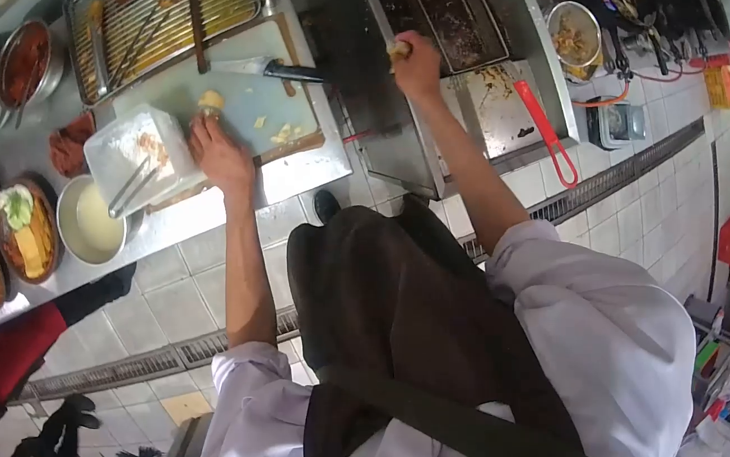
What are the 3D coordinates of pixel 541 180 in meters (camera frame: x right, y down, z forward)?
(0.964, -0.255, 1.688)

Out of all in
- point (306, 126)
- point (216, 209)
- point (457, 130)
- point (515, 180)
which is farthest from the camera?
point (515, 180)

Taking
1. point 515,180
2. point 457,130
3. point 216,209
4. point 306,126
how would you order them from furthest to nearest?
point 515,180 → point 216,209 → point 306,126 → point 457,130

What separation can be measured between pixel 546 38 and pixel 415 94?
0.429 m

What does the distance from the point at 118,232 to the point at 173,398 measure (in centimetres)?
153.5

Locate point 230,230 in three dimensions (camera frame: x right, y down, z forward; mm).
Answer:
(-208, 3, 506)

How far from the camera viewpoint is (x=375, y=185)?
1.511m

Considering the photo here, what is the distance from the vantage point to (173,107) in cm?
53.3

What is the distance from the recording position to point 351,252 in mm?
533

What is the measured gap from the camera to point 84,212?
526mm

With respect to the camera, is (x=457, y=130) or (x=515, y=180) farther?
(x=515, y=180)

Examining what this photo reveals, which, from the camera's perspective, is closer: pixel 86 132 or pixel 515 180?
pixel 86 132

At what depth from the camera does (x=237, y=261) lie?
491 mm

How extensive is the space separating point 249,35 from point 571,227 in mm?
1908

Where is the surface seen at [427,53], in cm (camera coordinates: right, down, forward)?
(9.6, -26.1, 46.7)

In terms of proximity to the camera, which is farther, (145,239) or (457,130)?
(145,239)

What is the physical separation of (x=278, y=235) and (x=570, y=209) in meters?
1.618

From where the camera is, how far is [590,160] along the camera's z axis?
1705 mm

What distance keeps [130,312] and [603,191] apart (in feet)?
9.273

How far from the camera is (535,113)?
58.8 centimetres

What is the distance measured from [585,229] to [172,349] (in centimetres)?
245.8

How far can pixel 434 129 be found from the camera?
1.558ft

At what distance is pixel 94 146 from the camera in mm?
403
